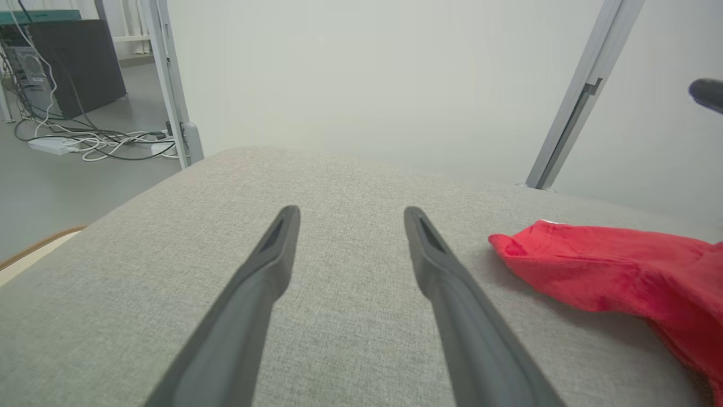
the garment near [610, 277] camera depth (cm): 19
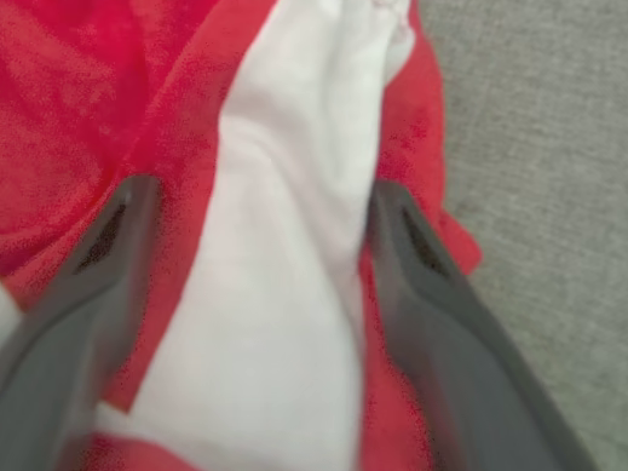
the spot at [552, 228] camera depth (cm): 12
